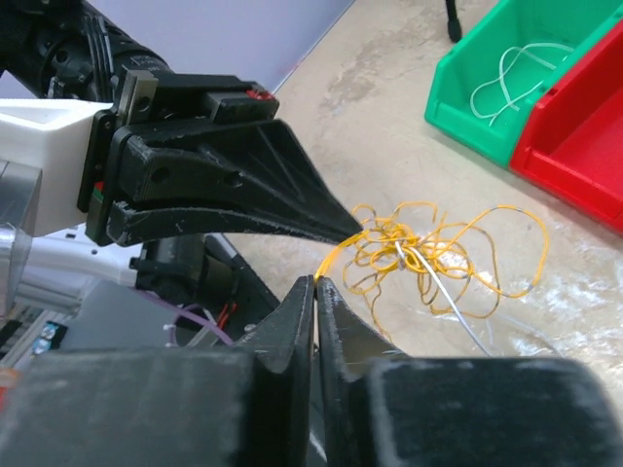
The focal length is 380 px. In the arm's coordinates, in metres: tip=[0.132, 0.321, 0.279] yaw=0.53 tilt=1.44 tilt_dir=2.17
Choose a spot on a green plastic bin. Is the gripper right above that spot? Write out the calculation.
Green plastic bin: pixel (574, 24)
Where the gripper would land: (462, 387)
Error right in the image ≈ 0.191 m
Error up in the image ≈ 0.333 m
Image right, in the arm's axes = (cos(yaw), sin(yaw)) = (cos(0.53), sin(0.53)) = (0.863, 0.506)
Image up, in the arm's axes = (-sin(yaw), cos(yaw)) = (-0.506, 0.863)
Move = error right · image right + error up · image up = 0.191 · (0.863, 0.506) + 0.333 · (-0.506, 0.863) = (-0.004, 0.384) m
New position = tip + move = (0.132, 0.321) + (-0.004, 0.384) = (0.128, 0.705) m
Distance to move = √((-0.004)² + 0.384²) = 0.384 m
Lined up (within 0.02 m)? 0.384 ≥ 0.02, so no
